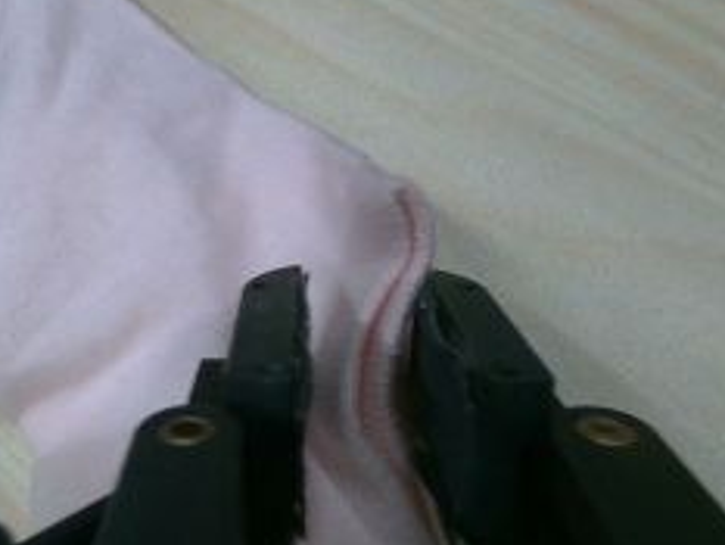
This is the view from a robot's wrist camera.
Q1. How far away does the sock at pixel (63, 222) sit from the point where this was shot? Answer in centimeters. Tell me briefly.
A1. Looks like 10.8 cm.

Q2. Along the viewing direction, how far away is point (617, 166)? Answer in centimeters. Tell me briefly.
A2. Estimated at 12.7 cm.

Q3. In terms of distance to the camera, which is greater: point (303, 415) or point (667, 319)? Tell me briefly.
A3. Point (667, 319), by depth.

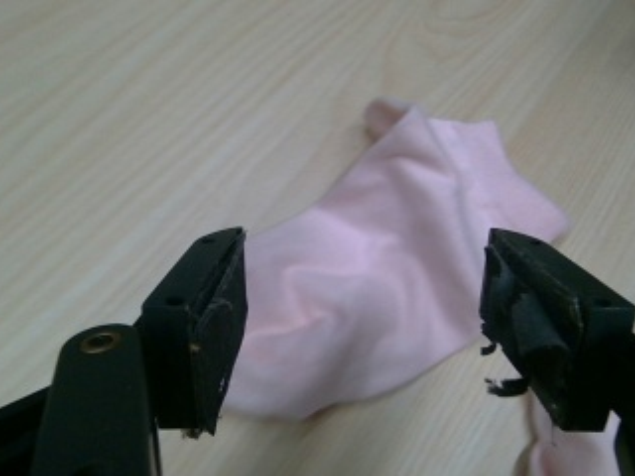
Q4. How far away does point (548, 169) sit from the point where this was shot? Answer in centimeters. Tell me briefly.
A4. Looks like 19.4 cm.

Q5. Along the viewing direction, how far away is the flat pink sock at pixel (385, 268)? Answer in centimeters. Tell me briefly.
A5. Estimated at 17.0 cm.

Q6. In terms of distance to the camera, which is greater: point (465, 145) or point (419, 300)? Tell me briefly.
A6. Point (465, 145), by depth.

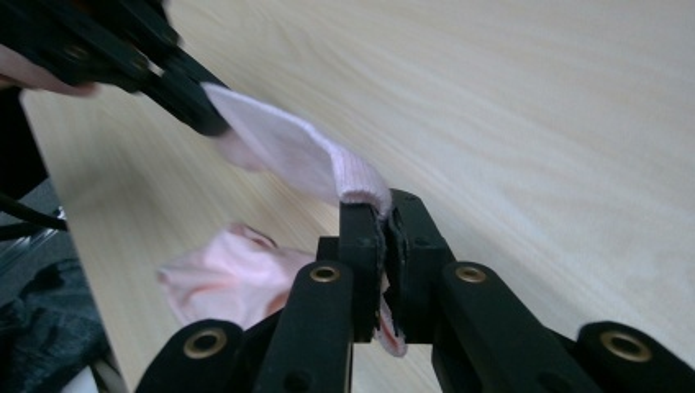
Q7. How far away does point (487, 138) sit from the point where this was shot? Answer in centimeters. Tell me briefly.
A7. Looks like 21.9 cm.

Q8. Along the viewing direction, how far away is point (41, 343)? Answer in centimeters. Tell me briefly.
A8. Estimated at 30.0 cm.

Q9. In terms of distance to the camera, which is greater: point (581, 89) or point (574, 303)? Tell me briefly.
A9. Point (581, 89), by depth.

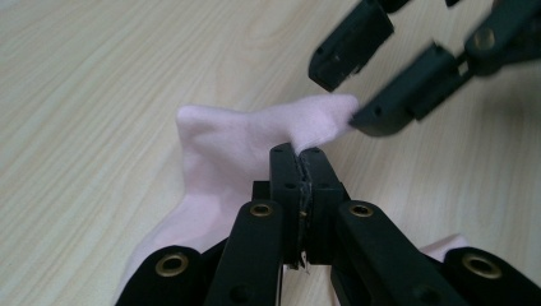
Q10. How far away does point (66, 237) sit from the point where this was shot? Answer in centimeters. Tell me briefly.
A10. Looks like 15.6 cm.

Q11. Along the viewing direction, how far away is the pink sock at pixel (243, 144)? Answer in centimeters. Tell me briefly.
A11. Estimated at 11.5 cm.

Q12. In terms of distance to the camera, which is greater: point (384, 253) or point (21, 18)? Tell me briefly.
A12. Point (21, 18), by depth.

